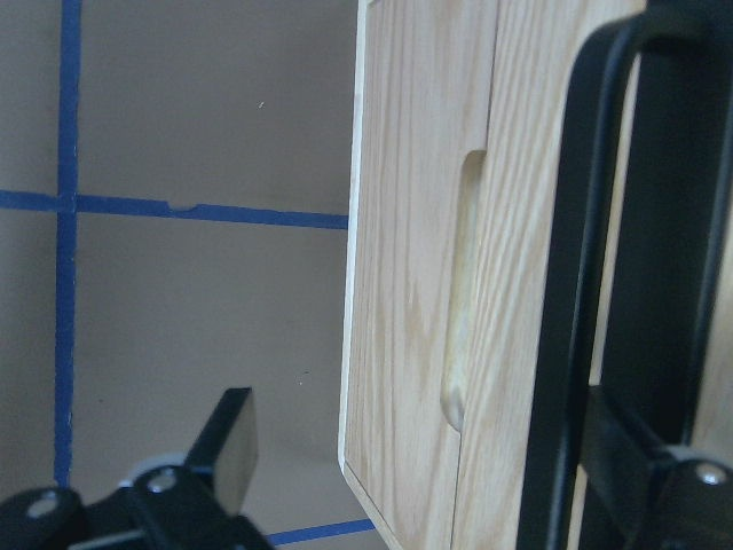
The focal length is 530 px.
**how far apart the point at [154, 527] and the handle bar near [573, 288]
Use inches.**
4.0 inches.

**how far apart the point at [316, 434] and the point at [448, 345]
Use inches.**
7.4 inches.

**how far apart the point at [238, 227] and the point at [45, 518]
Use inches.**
10.9 inches.

